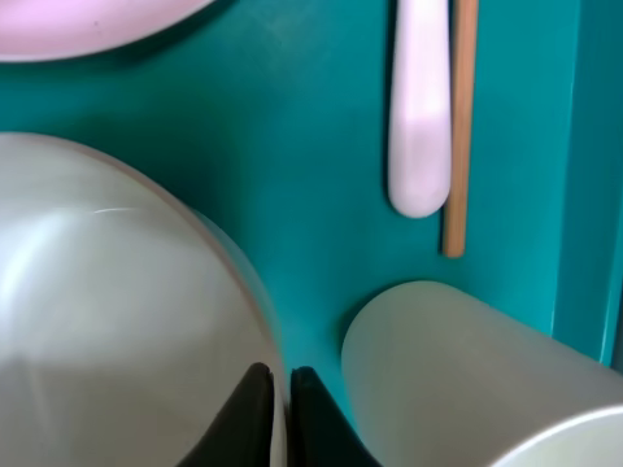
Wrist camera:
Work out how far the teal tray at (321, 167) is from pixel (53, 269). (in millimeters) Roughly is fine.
Roughly 88 millimeters
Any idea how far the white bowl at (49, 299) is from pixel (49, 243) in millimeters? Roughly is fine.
Roughly 17 millimeters
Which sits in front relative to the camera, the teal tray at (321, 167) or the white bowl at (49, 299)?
The white bowl
